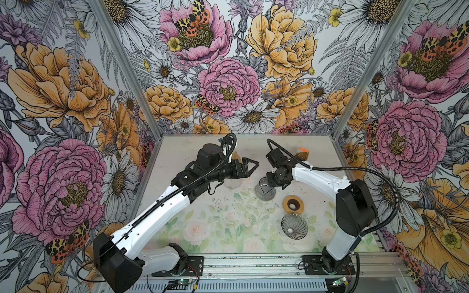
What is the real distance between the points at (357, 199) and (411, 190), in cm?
39.3
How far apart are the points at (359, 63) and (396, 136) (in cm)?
40.9
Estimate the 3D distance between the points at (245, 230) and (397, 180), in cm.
69.5
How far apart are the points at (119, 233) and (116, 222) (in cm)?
54.4
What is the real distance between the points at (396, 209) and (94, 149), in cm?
100.2
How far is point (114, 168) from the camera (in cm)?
84.3
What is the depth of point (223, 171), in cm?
60.1
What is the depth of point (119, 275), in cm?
38.1
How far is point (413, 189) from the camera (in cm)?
72.3
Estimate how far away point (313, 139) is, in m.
1.25
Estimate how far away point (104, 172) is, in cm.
78.0
